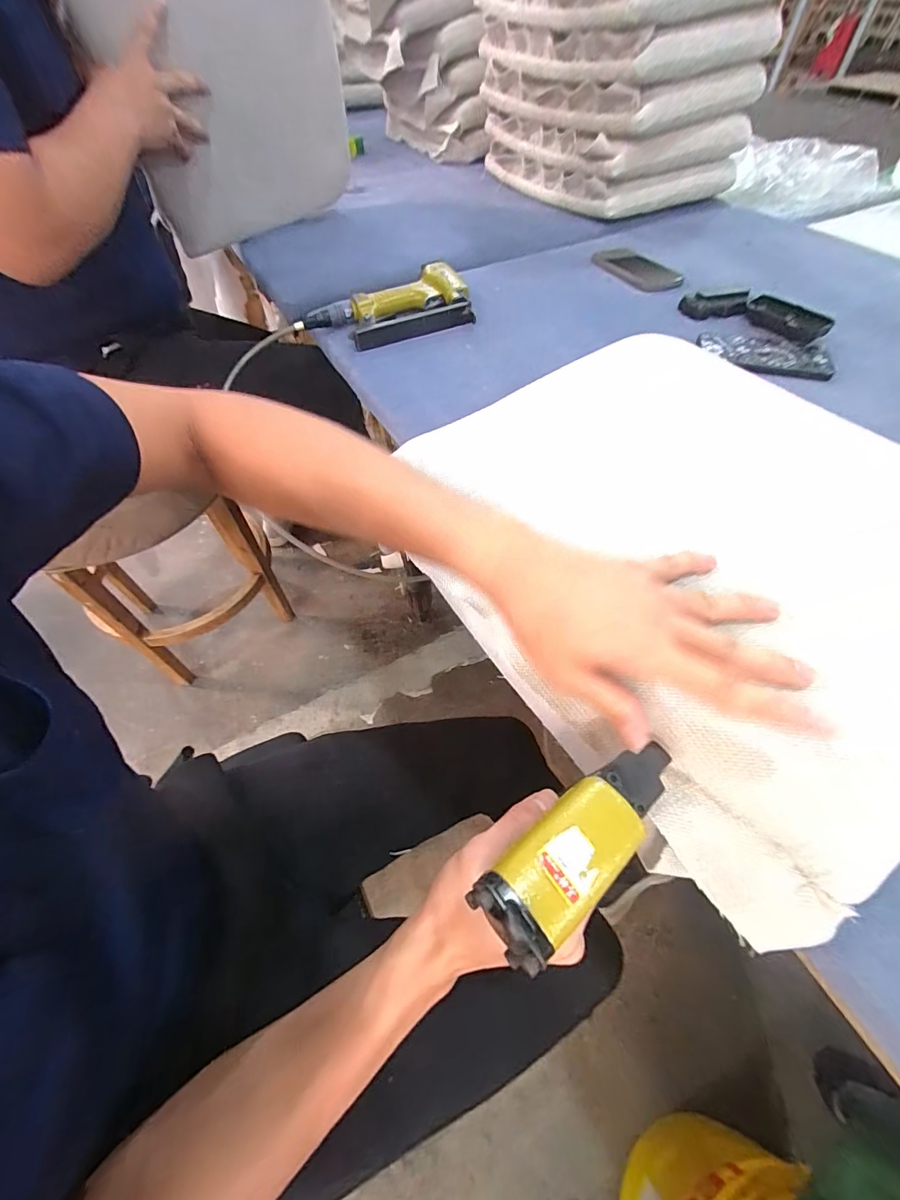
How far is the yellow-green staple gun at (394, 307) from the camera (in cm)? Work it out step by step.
Edges: (294, 332), (468, 287)
True span parallel to the image plane ~ 26.6 cm
Span in the image = sqrt((468 - 294)**2 + (332 - 287)**2) = 180 px
Focal length ~ 450 px
Depth = focal length * true span / span in the image = 450 * 26.6 / 180 = 66.5 cm
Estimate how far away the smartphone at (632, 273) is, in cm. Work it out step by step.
Edges: (595, 252), (675, 289)
True span parallel to the image plane ~ 15.2 cm
Span in the image = sqrt((675 - 595)**2 + (289 - 252)**2) = 88 px
Depth = focal length * true span / span in the image = 450 * 15.2 / 88 = 77.7 cm
